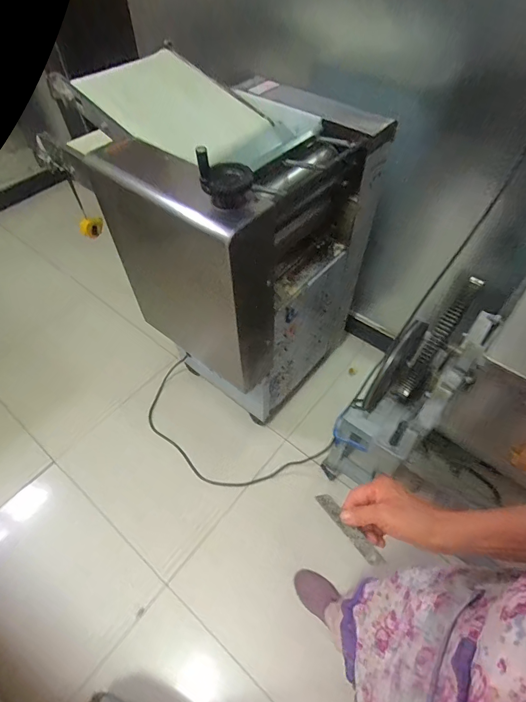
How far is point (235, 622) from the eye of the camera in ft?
3.625

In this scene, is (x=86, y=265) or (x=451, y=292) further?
(x=86, y=265)

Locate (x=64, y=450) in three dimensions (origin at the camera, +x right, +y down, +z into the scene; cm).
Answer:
(-78.0, 39.3, 148.4)

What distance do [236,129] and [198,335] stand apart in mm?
573

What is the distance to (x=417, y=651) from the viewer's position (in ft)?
1.522

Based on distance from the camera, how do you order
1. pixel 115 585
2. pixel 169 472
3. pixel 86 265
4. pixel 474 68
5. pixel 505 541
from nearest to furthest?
pixel 505 541 → pixel 474 68 → pixel 115 585 → pixel 169 472 → pixel 86 265

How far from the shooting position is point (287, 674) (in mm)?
1032

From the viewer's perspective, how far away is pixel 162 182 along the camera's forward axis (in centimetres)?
84.8

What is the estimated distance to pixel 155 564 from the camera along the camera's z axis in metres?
1.191

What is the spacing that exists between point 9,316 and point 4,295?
4.46 inches

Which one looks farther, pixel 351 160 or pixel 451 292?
pixel 451 292

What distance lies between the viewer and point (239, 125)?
3.402 ft

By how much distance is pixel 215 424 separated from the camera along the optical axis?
4.755ft

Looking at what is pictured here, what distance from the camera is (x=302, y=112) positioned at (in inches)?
38.21

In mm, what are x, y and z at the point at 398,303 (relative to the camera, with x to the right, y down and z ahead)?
(606, -213, 1688)

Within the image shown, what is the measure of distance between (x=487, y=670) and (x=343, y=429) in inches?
33.32

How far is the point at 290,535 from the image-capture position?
1218 millimetres

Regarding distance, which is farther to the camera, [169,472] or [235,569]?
[169,472]

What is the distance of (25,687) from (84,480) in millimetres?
562

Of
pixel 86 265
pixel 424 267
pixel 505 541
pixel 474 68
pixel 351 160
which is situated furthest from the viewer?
pixel 86 265

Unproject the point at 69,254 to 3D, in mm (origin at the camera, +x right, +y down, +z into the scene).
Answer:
(-1025, -511, 1993)

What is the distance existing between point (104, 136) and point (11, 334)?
1548mm

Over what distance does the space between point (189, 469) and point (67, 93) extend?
1.194 metres
